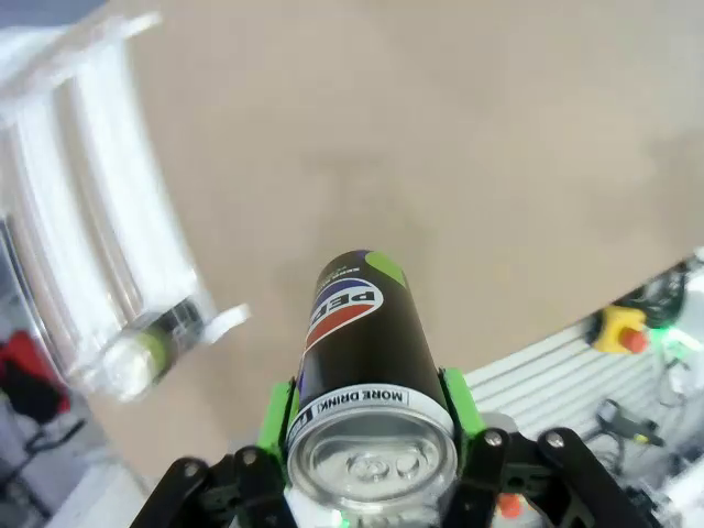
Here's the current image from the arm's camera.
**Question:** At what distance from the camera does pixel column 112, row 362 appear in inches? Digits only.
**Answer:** 10.7

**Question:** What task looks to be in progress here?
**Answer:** The gripper is picking up or moving a drink can.

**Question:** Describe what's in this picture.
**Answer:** A gripper with green and black fingers holds a black Pepsi can over a tan surface, with another can by white strips on the left and a yellow-and-red button on the right.

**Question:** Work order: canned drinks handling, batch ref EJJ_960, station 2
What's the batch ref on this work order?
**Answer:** EJJ_960

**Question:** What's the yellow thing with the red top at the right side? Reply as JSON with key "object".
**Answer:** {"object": "emergency stop button"}

